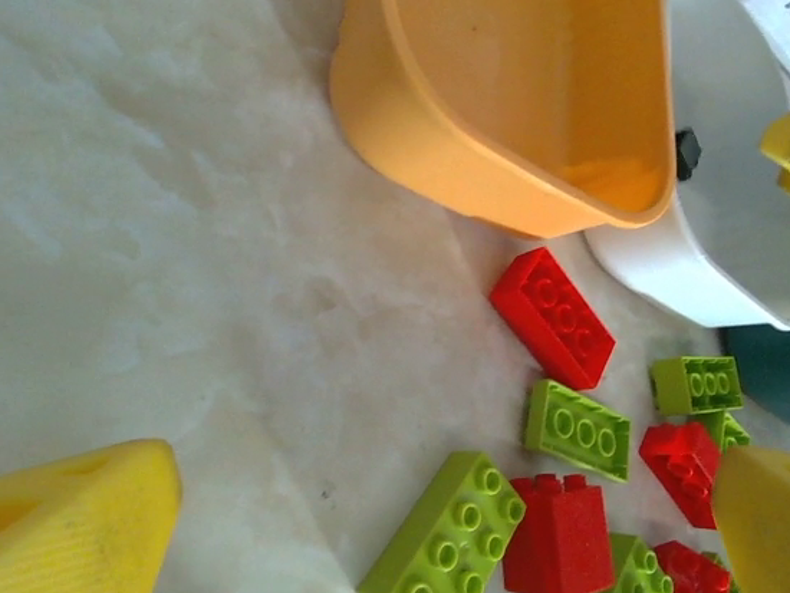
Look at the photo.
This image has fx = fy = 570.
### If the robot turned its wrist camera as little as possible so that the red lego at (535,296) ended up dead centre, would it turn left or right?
Right

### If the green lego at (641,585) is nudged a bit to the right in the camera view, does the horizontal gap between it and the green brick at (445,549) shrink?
No

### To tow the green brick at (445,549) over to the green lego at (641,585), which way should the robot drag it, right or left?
Right

